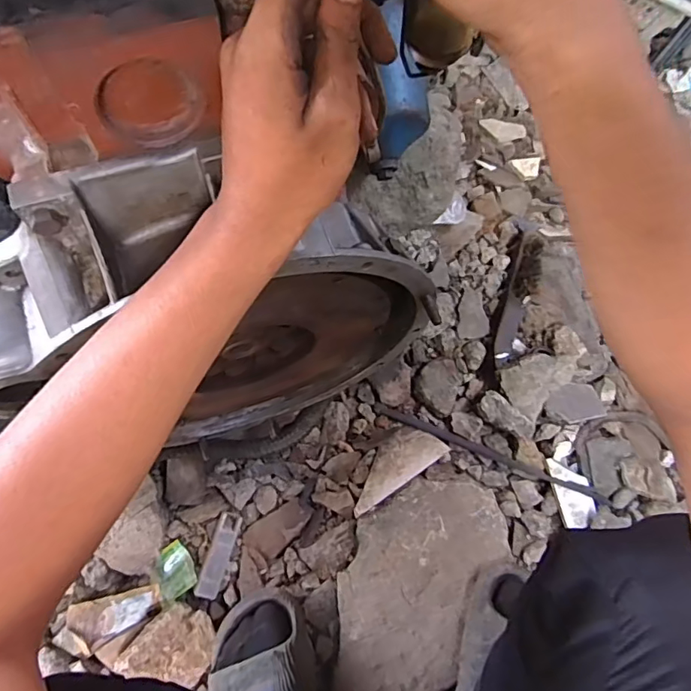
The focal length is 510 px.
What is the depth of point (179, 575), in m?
0.636
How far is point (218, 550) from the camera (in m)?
0.645
